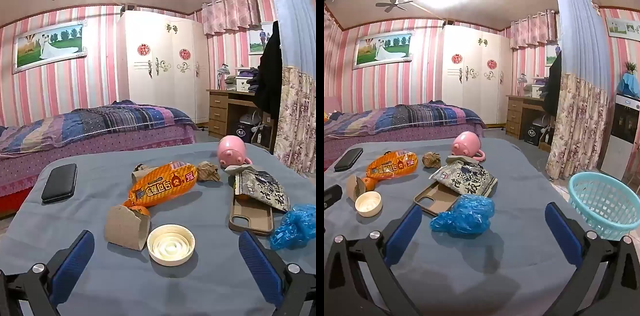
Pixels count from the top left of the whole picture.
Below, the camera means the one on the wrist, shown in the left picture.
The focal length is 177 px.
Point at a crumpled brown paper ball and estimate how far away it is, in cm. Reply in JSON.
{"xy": [208, 171], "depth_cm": 36.9}
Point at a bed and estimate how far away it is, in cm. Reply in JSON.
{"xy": [65, 134], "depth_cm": 101.6}
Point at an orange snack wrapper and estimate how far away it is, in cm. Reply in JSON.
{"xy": [162, 185], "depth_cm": 32.9}
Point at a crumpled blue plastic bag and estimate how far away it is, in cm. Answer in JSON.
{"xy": [298, 225], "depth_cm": 19.5}
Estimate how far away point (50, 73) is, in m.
2.032
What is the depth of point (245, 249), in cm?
9.7
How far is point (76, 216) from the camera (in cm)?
28.7
